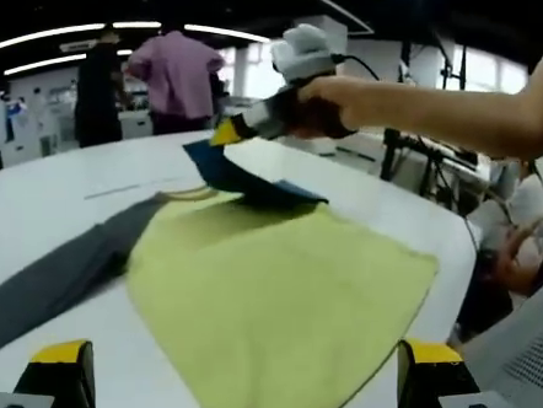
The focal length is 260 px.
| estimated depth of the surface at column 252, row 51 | 5.380 m |
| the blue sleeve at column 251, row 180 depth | 0.416 m |
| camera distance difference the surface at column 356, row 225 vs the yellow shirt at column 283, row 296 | 0.173 m |
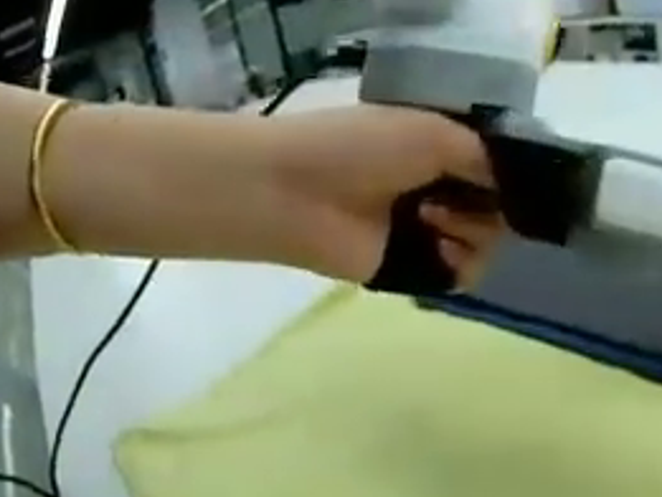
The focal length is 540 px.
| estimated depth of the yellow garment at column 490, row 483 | 0.213 m |
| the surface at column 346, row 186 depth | 0.176 m |
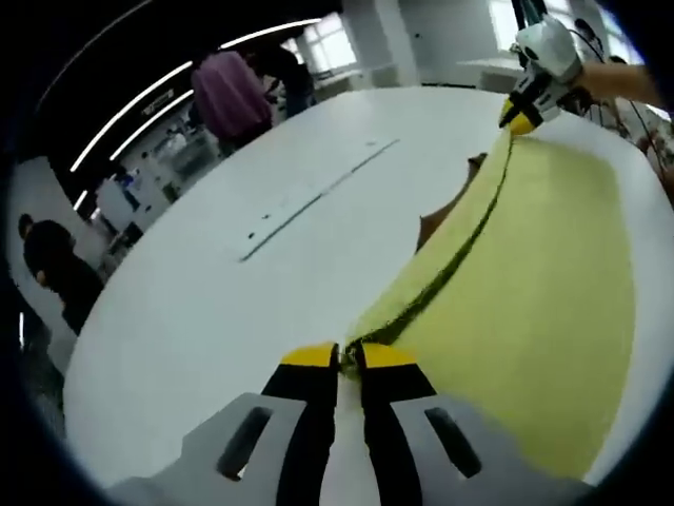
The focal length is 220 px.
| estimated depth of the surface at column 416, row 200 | 0.209 m |
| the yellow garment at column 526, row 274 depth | 0.116 m |
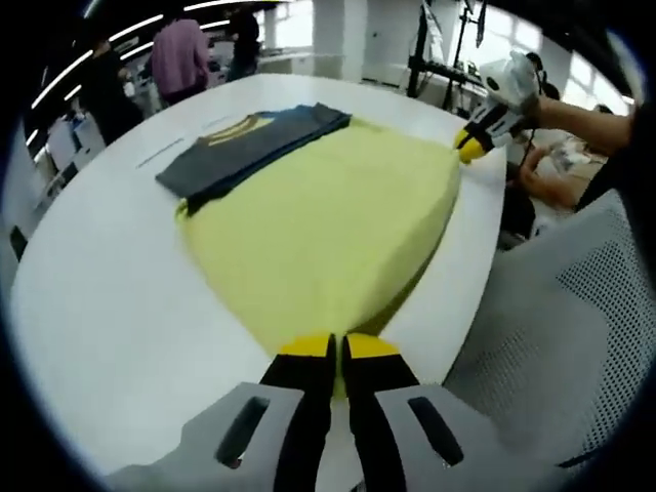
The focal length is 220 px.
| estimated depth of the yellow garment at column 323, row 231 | 0.194 m |
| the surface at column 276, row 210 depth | 0.209 m |
